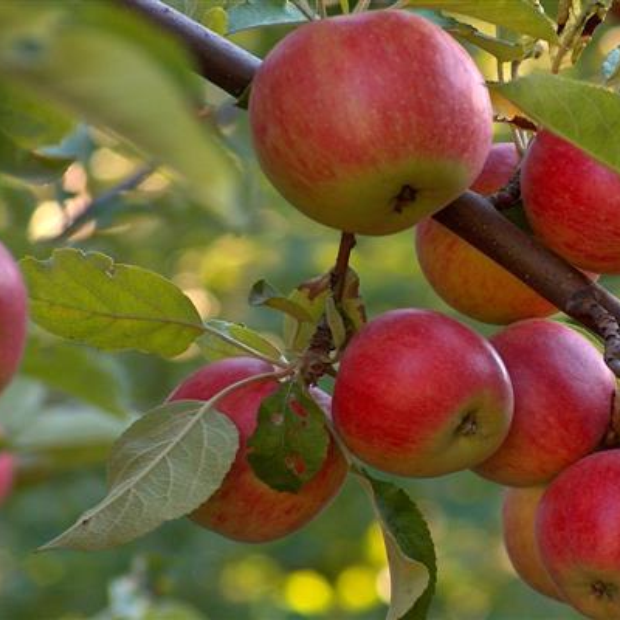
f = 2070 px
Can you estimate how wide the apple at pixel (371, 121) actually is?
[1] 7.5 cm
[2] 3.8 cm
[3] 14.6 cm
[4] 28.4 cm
1
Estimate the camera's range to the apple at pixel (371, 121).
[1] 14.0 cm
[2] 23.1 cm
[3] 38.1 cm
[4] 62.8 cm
4
